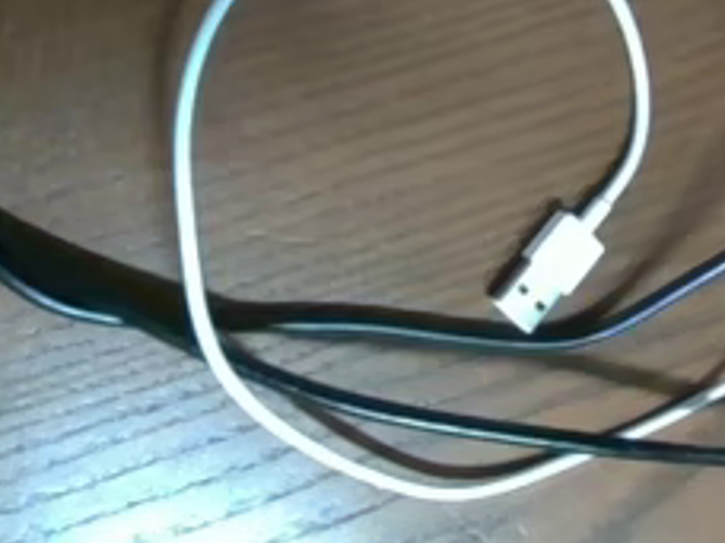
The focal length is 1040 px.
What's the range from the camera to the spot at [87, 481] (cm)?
About 20.8 cm.
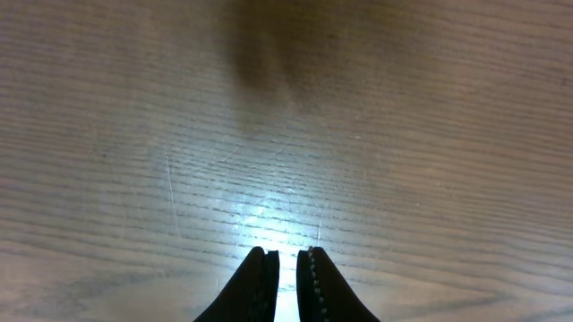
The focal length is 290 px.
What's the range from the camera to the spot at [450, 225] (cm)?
About 18.1 cm.
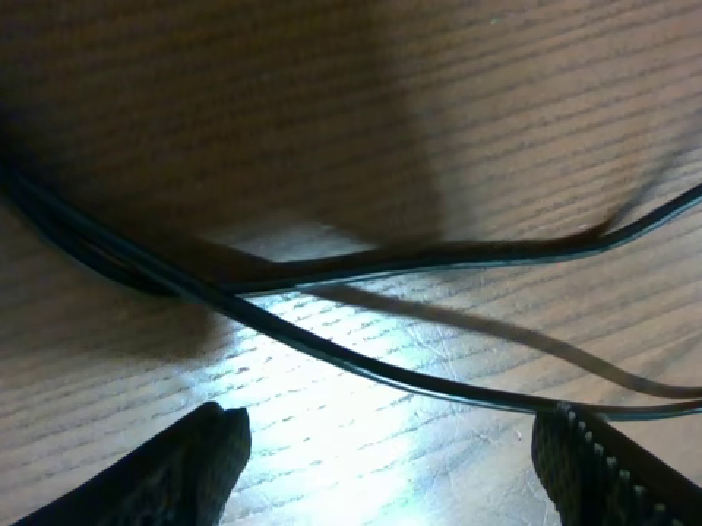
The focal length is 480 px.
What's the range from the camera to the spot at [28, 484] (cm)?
About 11.3 cm.
